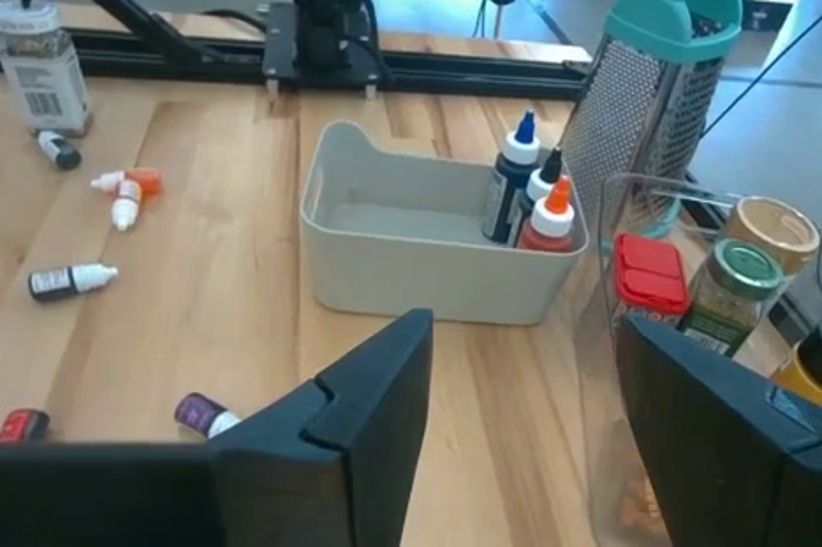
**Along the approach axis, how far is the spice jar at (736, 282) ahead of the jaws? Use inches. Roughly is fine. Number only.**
9

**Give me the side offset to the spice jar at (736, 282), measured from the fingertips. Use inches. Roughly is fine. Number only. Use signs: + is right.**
6

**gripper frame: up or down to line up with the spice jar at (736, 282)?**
down

